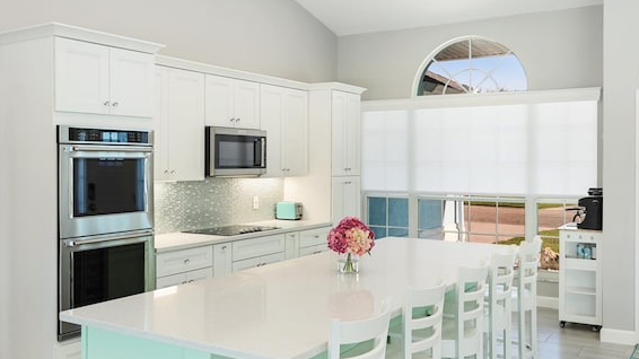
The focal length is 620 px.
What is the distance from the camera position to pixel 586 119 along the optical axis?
6.40m

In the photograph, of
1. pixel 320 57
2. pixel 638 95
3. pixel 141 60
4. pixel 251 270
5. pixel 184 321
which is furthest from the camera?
pixel 320 57

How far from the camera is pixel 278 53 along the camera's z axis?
7.06m

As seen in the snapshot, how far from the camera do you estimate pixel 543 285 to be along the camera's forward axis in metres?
6.83

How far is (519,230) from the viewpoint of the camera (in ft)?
22.9

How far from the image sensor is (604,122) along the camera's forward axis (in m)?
5.56

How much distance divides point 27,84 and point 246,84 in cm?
232

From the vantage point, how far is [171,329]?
2.45 m

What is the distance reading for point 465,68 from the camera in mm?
7267

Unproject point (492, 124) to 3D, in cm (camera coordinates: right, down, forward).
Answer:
(194, -61, 697)

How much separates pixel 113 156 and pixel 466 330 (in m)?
2.59

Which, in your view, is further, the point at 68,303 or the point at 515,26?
the point at 515,26

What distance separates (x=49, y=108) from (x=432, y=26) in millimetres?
4806

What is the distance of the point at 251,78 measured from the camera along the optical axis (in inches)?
239

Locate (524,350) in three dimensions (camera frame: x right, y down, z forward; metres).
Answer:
(1.38, 1.15, 4.22)

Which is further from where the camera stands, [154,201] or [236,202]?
[236,202]

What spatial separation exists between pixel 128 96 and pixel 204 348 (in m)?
2.65

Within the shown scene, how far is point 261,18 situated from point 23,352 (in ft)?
13.7

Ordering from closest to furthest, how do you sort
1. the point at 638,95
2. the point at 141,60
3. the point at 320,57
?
the point at 141,60
the point at 638,95
the point at 320,57

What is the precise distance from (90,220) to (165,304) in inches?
61.2

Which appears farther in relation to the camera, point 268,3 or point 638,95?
point 268,3

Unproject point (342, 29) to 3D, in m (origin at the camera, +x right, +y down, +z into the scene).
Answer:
(0.29, -1.91, 7.92)

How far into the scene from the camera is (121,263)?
436cm
